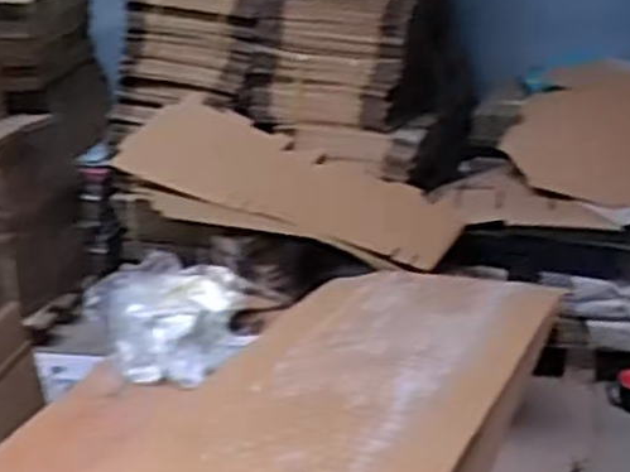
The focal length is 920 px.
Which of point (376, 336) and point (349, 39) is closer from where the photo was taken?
point (376, 336)

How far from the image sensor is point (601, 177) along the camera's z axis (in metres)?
2.54

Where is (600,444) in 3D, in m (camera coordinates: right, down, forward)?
(0.694, 0.509, 2.289)

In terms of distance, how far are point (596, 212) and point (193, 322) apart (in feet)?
4.66

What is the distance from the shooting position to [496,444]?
118.3cm

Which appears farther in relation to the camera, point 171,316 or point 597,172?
point 597,172

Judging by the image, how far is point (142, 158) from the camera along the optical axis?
7.892 feet

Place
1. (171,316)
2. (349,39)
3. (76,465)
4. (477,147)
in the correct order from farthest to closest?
(477,147) → (349,39) → (171,316) → (76,465)

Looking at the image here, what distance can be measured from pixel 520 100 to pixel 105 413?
1.86 meters

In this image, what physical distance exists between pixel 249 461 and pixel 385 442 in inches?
6.63

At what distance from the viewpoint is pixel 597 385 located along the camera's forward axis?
8.632 feet

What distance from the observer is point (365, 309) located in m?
1.54

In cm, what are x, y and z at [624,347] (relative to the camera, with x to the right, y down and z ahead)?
(83.9, 30.2, 254.6)

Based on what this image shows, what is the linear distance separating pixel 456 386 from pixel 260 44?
62.30 inches

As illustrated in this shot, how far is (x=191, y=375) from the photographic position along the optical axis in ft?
4.71

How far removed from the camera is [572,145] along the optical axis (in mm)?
2607

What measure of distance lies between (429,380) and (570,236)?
4.339 ft

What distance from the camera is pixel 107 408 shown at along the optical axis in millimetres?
1388

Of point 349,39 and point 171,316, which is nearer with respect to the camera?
point 171,316

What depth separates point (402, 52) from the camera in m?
2.44

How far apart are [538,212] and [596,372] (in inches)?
20.97

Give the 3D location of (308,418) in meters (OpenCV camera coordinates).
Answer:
(-0.009, 0.241, 1.221)

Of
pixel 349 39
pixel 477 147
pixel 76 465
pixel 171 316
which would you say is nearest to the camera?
pixel 76 465
